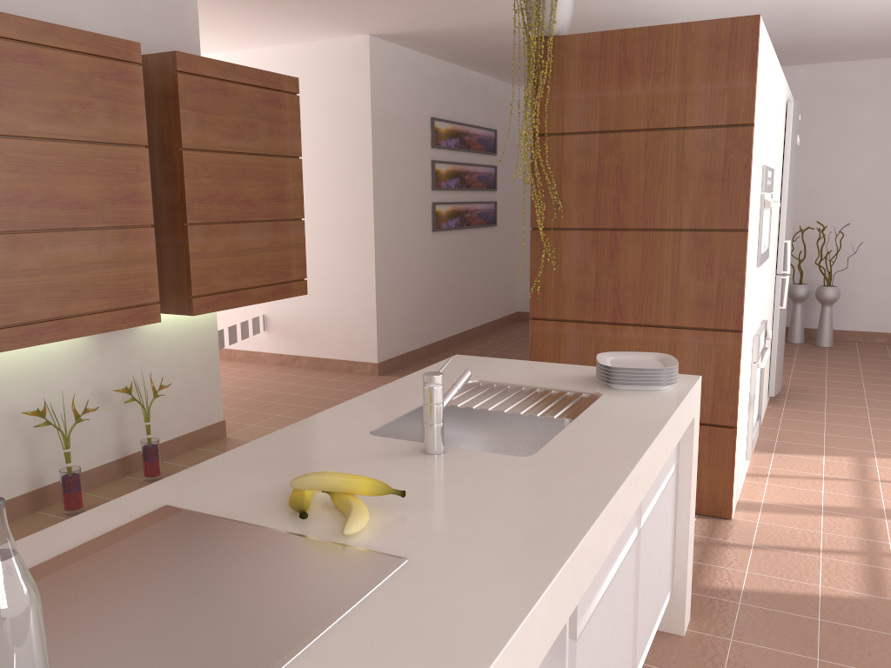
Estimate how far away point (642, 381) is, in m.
2.228
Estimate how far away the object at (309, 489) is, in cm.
138.5
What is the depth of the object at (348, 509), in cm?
131.6
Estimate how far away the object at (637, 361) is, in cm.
222.9
